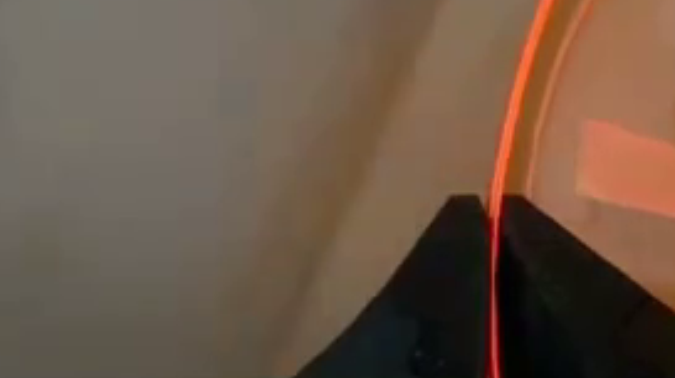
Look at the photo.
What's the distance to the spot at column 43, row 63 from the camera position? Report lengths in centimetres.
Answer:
I'd estimate 12.3 centimetres.
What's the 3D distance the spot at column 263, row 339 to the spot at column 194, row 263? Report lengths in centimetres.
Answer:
~1.7 centimetres
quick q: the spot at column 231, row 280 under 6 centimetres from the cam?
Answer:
nope
